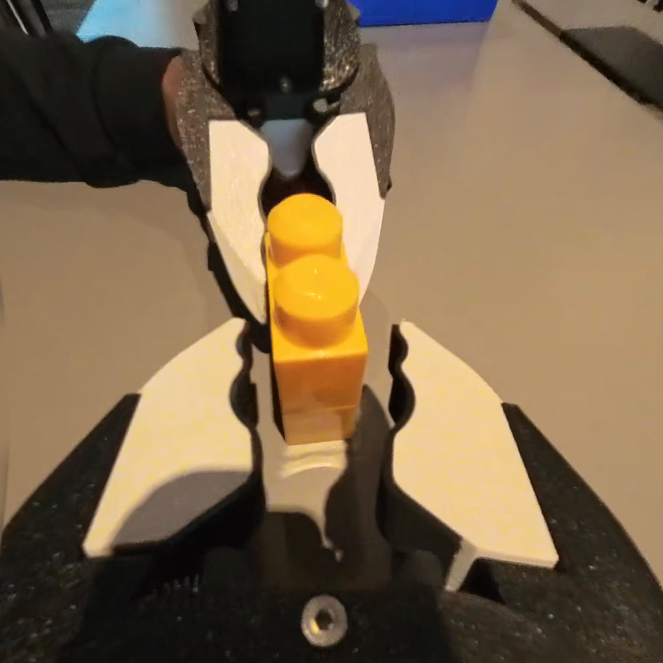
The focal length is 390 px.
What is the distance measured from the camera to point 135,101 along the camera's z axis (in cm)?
26.7

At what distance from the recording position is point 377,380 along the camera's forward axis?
0.21 meters

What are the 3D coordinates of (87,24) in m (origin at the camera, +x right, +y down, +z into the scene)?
(-0.310, -0.386, 0.500)

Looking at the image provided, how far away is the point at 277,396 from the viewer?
199 mm

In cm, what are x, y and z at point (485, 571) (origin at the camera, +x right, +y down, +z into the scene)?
(2.3, 3.7, 5.8)

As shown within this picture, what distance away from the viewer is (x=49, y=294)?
0.23m

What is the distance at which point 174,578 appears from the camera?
0.06 metres

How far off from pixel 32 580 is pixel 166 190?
0.985ft

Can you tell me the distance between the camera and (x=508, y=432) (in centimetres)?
8.1

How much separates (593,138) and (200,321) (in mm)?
373

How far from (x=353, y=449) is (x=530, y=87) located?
432mm

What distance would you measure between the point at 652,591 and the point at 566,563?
1.1 cm

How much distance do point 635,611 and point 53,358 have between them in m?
0.25

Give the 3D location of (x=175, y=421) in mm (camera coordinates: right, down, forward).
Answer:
(-33, 19, 80)

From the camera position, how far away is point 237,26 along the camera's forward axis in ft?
0.58

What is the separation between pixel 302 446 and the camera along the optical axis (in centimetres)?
18.3

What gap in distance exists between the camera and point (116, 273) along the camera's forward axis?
0.25 m
